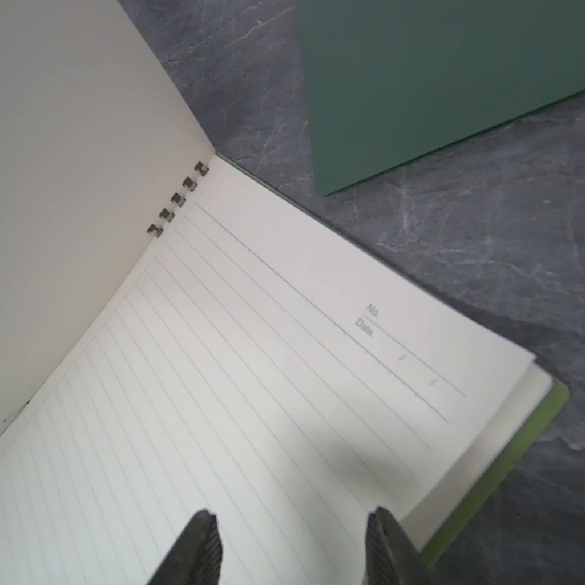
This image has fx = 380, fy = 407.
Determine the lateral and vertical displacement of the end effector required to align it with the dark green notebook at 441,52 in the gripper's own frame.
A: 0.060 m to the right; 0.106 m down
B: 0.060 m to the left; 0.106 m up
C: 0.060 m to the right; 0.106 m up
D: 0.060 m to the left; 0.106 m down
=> C
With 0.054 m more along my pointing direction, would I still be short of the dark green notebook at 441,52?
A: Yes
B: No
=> A
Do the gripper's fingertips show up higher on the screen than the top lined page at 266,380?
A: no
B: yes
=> A
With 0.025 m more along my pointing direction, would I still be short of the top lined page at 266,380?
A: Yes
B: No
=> A
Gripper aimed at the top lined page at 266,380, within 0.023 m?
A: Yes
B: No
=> A
